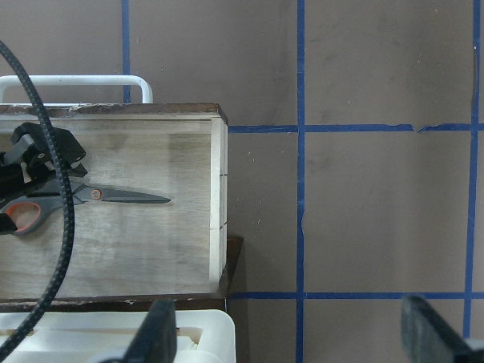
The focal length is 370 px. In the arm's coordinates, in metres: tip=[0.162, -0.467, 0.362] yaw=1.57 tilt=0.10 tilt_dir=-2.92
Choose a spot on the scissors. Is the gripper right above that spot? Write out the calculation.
Scissors: at (29, 211)
Where the gripper would land: (275, 209)
Error right in the image ≈ -0.274 m
Error up in the image ≈ 0.019 m
Image right, in the arm's axes = (cos(yaw), sin(yaw)) = (cos(1.57), sin(1.57)) = (0.001, 1.000)
Image up, in the arm's axes = (-sin(yaw), cos(yaw)) = (-1.000, 0.001)
Move = error right * image right + error up * image up = -0.274 * (0.001, 1.000) + 0.019 * (-1.000, 0.001) = (-0.019, -0.274) m
Target = tip + move = (0.162, -0.467) + (-0.019, -0.274) = (0.143, -0.741) m
Length of the move = sqrt((-0.019)^2 + (-0.274)^2) = 0.275 m
Lined up (within 0.02 m)? 0.275 >= 0.02, so no
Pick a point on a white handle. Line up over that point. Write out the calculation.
White handle: at (8, 82)
Where the gripper would land: (275, 209)
Error right in the image ≈ -0.271 m
Error up in the image ≈ 0.155 m
Image right, in the arm's axes = (cos(yaw), sin(yaw)) = (cos(1.57), sin(1.57)) = (0.001, 1.000)
Image up, in the arm's axes = (-sin(yaw), cos(yaw)) = (-1.000, 0.001)
Move = error right * image right + error up * image up = -0.271 * (0.001, 1.000) + 0.155 * (-1.000, 0.001) = (-0.155, -0.271) m
Target = tip + move = (0.162, -0.467) + (-0.155, -0.271) = (0.007, -0.738) m
Length of the move = sqrt((-0.155)^2 + (-0.271)^2) = 0.312 m
Lined up before the move (within 0.02 m)? 0.312 >= 0.02, so no
